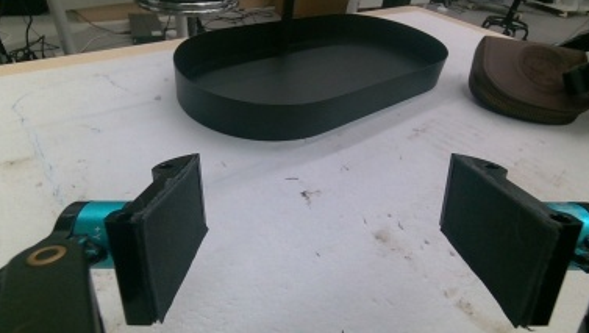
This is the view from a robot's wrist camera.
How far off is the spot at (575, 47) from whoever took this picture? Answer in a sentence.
From where the picture was taken, the spot at (575, 47) is about 34.3 centimeters away.
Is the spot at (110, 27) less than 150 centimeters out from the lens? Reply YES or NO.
NO.
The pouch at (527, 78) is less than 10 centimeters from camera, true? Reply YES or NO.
NO.
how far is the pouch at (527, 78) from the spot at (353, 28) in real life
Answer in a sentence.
From the spot at (353, 28) to the pouch at (527, 78) it is 20.2 centimeters.
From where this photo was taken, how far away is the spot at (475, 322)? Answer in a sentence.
Along the camera's viewing axis, the spot at (475, 322) is 15.5 centimeters out.
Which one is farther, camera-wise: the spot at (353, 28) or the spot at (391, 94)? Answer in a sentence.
Of the spot at (353, 28) and the spot at (391, 94), the one farther from the camera is the spot at (353, 28).
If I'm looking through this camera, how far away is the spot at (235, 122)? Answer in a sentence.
Along the camera's viewing axis, the spot at (235, 122) is 23.9 centimeters out.
